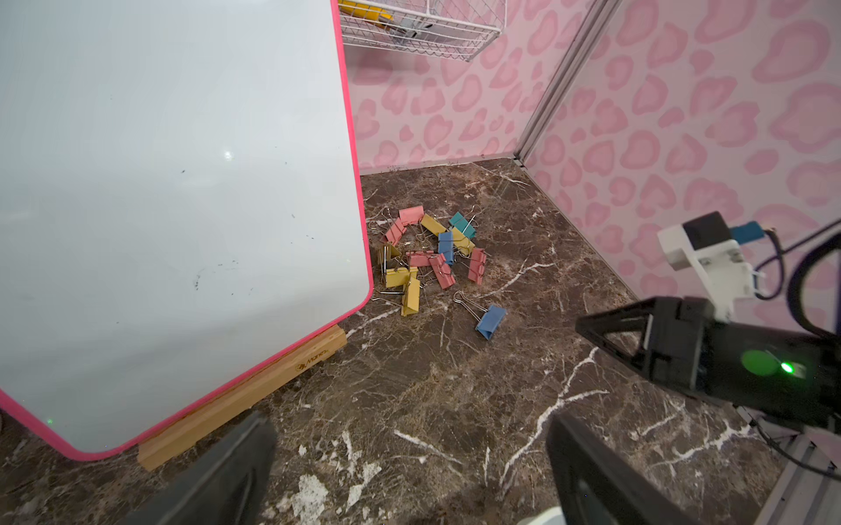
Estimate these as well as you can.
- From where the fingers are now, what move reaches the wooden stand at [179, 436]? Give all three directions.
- Left: 194 mm, down: 147 mm, forward: 96 mm
